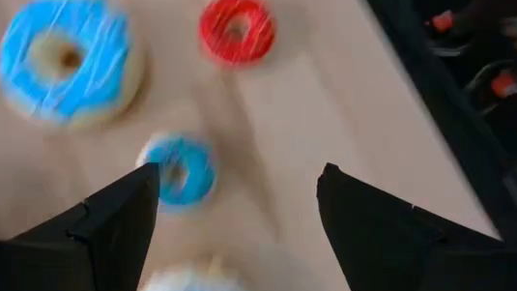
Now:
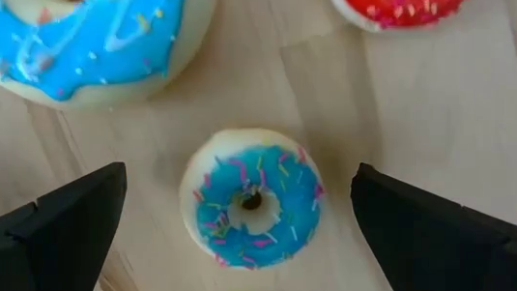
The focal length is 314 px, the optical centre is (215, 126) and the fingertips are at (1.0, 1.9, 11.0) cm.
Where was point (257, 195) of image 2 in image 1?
[176, 167]
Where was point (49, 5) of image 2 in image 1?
[59, 75]
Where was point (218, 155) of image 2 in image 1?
[149, 146]
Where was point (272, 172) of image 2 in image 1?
[182, 152]
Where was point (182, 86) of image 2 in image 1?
[130, 117]
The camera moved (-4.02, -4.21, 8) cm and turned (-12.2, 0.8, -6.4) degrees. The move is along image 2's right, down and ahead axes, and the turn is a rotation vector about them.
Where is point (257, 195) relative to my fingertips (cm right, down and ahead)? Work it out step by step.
In image 1: (176, 167)
Lens distortion: small
With the camera's turn undone = (176, 167) rotated by (12.2, -0.8, 6.4) degrees = (171, 95)
Shift in y = 95 - 195 = -100 px
Pixels from centre = 95 - 126 = -31 px
Depth = (focal length * move down - pixels from centre * move ahead) / shift = (314 * (-4.21) - (-31) * 8) / (-100) = (-1321.94 - (-248)) / (-100) = -1073.94 / (-100) = 10.7 cm
Right of the camera = (x - centre x) * depth / focal length = (257 - 215) * 10.7 / 314 = 1.4 cm
Down from the camera = (y - centre y) * depth / focal length = (195 - 126) * 10.7 / 314 = 2.4 cm
From the fingertips = (right, down, depth) - fingertips = (1.4, 2.4, 10.7) - (1.0, 1.9, 11.0) = (0.4, 0.5, -0.3) cm
Between the fingers? yes
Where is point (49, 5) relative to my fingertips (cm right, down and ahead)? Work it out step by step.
In image 1: (59, 75)
Lens distortion: small
With the camera's turn undone = (59, 75) rotated by (12.2, -0.8, 6.4) degrees = (54, -17)
Shift in y = -17 - 5 = -22 px
Pixels from centre = -17 - 126 = -143 px
Depth = (focal length * move down - pixels from centre * move ahead) / shift = (314 * (-4.21) - (-143) * 8) / (-22) = (-1321.94 - (-1144)) / (-22) = -177.94 / (-22) = 8.1 cm
Right of the camera = (x - centre x) * depth / focal length = (49 - 215) * 8.1 / 314 = -4.3 cm
Down from the camera = (y - centre y) * depth / focal length = (5 - 126) * 8.1 / 314 = -3.1 cm
From the fingertips = (right, down, depth) - fingertips = (-4.3, -3.1, 8.1) - (1.0, 1.9, 11.0) = (-5.3, -5.0, -2.9) cm
Between the fingers? no
